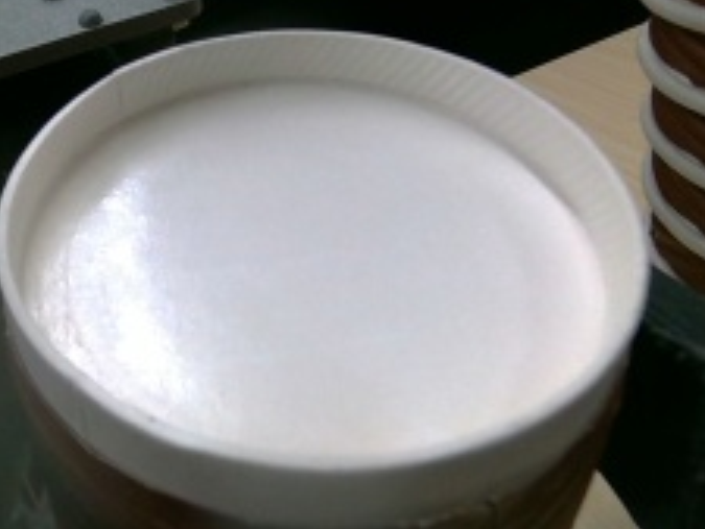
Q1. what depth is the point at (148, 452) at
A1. The point at (148, 452) sits about 0.053 m away.

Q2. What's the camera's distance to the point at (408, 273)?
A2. 0.072 m or so.

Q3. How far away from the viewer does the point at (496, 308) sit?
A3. 0.071 m or so.

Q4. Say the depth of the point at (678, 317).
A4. Approximately 0.081 m.

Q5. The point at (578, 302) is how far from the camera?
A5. About 0.073 m.

